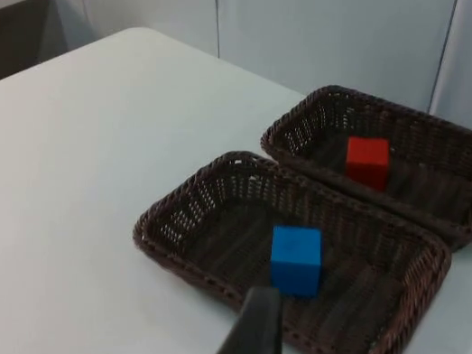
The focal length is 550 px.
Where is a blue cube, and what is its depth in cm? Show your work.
Pixel: (296, 246)
Opposite edges: (293, 294), (298, 228)
Apparent size = sqrt((298 - 293)^2 + (294 - 228)^2) = 66 px
Physical size ≈ 6.8 cm
Depth = focal length * physical size / apparent size = 550 * 6.8 / 66 = 56.7 cm
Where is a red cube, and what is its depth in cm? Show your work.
Pixel: (368, 153)
Opposite edges: (347, 161), (388, 165)
Apparent size = sqrt((388 - 347)^2 + (165 - 161)^2) = 41 px
Physical size ≈ 4.8 cm
Depth = focal length * physical size / apparent size = 550 * 4.8 / 41 = 64.4 cm
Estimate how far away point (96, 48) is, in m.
1.01
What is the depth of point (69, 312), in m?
0.56
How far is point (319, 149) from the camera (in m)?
0.75
